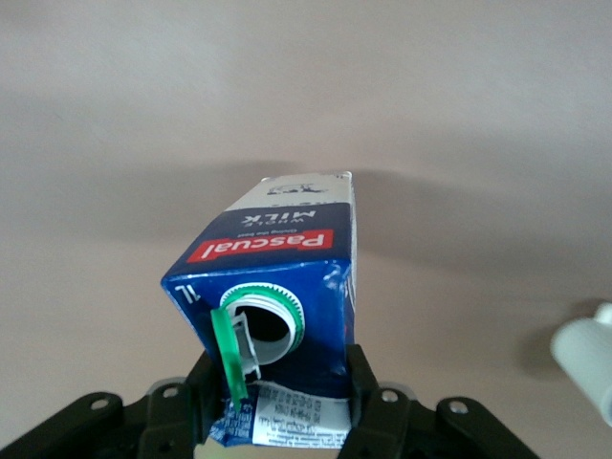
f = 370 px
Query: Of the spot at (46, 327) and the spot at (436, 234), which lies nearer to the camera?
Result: The spot at (436, 234).
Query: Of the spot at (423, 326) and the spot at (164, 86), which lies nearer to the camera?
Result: The spot at (164, 86).
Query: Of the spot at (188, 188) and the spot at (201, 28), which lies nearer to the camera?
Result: The spot at (201, 28).
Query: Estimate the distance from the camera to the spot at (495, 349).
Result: 0.466 m.
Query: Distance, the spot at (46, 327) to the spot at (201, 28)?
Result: 0.422 m.
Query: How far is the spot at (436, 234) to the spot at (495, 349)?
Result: 0.180 m.
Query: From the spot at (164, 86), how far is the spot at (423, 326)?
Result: 0.400 m.
